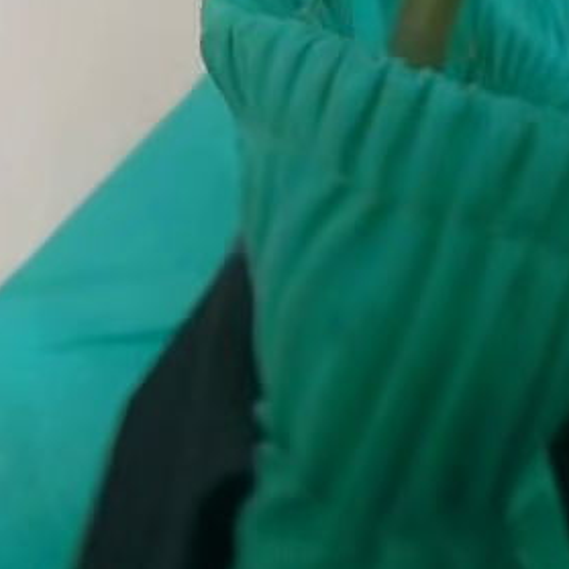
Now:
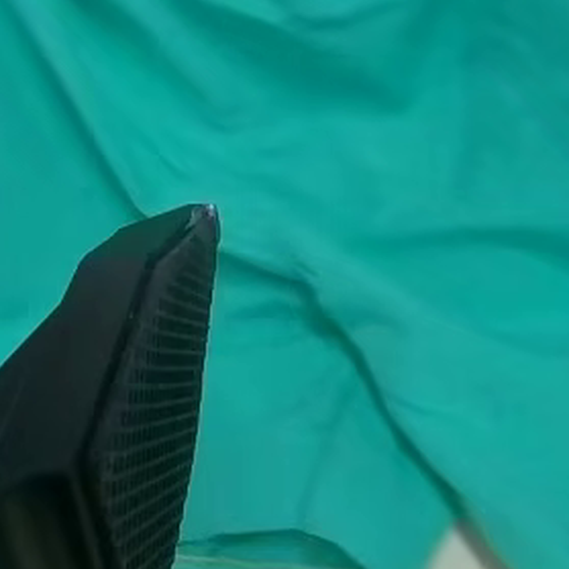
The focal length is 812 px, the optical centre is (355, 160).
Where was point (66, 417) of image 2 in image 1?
on the gripper
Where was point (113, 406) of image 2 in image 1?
on the gripper
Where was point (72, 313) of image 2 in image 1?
on the gripper
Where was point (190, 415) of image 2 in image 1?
on the gripper
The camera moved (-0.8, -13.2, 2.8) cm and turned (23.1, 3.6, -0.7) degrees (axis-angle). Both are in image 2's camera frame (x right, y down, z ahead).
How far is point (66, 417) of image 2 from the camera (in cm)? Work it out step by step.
In image 1: it moves with the camera, so can't triangulate
Depth: about 6.4 cm
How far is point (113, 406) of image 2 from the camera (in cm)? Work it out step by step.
In image 1: it moves with the camera, so can't triangulate
Depth: about 6.6 cm
